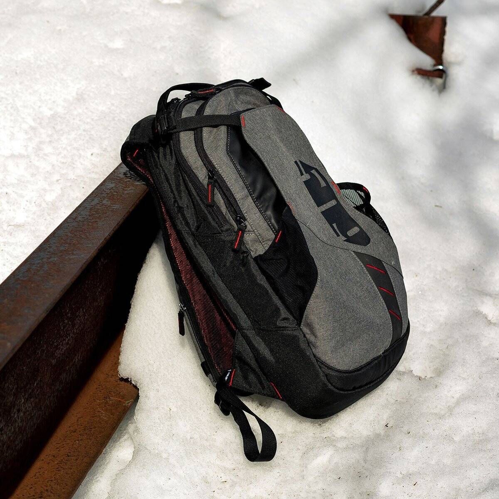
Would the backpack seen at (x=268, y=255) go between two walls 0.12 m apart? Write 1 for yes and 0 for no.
0
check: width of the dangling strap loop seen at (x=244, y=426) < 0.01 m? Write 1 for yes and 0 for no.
0
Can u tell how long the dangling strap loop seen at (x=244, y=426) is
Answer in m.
0.121 m.
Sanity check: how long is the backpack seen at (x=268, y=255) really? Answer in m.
0.477 m.
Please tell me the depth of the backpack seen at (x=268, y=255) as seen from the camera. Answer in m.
0.982 m.
